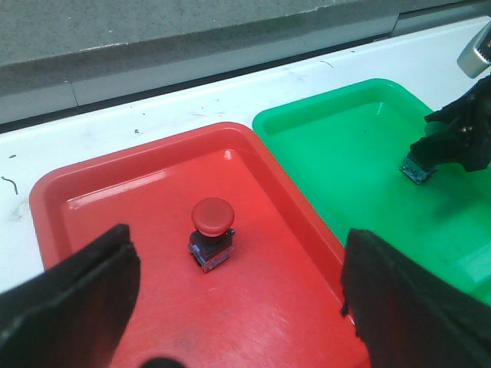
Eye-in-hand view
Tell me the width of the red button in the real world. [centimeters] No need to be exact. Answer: 4
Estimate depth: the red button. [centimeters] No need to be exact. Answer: 33
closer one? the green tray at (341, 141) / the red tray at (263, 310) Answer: red tray
